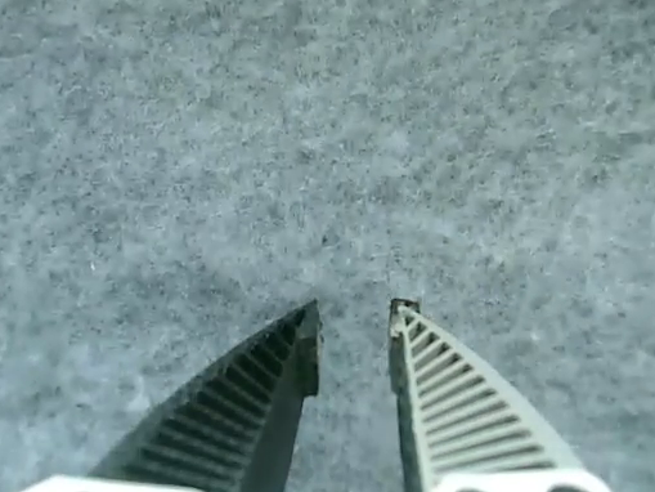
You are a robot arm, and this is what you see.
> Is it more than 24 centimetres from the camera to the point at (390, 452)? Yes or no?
No.
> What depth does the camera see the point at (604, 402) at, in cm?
Close to 12.9 centimetres.
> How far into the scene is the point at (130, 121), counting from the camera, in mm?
Around 161 millimetres.
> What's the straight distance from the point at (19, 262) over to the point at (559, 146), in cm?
They're about 14.2 centimetres apart.
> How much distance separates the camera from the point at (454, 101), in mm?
It's 150 millimetres away.
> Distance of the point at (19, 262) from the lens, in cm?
I'd estimate 15.6 centimetres.
